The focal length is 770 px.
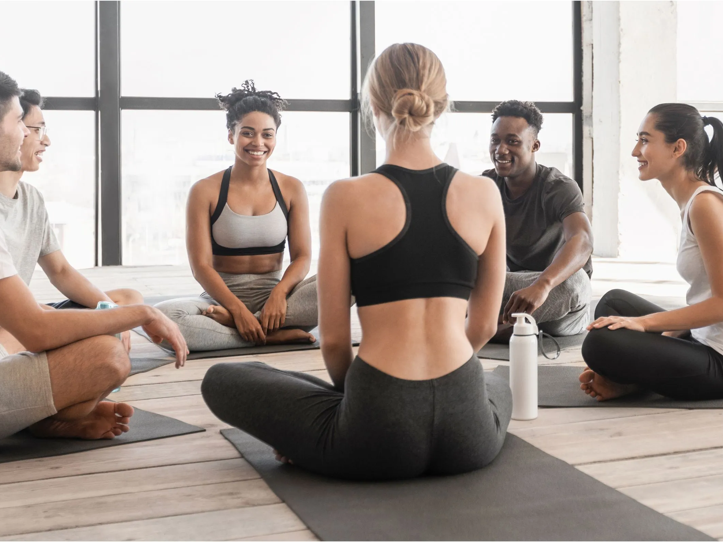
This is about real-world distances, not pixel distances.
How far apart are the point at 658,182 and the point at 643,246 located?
57 cm

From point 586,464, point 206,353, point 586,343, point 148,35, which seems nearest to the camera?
point 586,464

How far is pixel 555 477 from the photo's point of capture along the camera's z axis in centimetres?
151

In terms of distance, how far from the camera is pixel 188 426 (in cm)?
188

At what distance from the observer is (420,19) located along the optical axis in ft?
20.7

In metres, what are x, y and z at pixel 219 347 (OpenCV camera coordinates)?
(-0.52, 0.28, 2.86)

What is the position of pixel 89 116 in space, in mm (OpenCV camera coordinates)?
(-1999, -1133, 5668)

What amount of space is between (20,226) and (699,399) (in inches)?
78.5

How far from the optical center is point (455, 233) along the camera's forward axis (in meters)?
1.41

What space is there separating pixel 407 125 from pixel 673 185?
1034mm

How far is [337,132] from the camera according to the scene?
6.20 m

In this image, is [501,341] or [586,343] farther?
[501,341]

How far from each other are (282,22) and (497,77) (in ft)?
6.10

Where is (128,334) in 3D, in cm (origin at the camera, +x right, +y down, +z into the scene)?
(-62, 17, 207)

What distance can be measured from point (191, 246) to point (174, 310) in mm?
257

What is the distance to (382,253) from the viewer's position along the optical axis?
138 cm

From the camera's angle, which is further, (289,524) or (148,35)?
(148,35)

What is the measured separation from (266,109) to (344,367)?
1.63 m

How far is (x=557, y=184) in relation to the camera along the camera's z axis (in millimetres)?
2898

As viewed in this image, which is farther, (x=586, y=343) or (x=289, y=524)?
(x=586, y=343)

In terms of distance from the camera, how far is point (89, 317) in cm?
163

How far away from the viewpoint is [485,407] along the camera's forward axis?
149 cm

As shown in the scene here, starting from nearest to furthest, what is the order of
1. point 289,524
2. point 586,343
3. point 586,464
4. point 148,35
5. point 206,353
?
point 289,524 → point 586,464 → point 586,343 → point 206,353 → point 148,35
